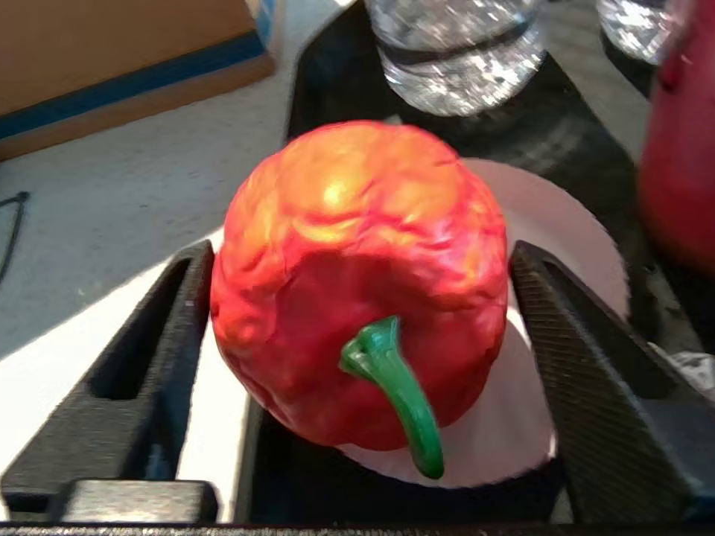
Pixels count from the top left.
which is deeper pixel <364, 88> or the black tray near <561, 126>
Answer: Pixel <364, 88>
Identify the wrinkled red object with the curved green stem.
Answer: It looks like an artificial red bell pepper.
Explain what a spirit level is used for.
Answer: A spirit level is used to check whether a surface is perfectly horizontal or vertical.
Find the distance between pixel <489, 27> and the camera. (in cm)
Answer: 20.4 centimeters
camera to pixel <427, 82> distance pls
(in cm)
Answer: 22.9 centimeters
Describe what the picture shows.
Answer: A red toy-like pepper with a green stem sits between two black gripper fingers, above a pale round item on a dark surface, with clear containers, a red object and a cardboard box nearby.
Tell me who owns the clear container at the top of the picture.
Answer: Can't tell from the photo.
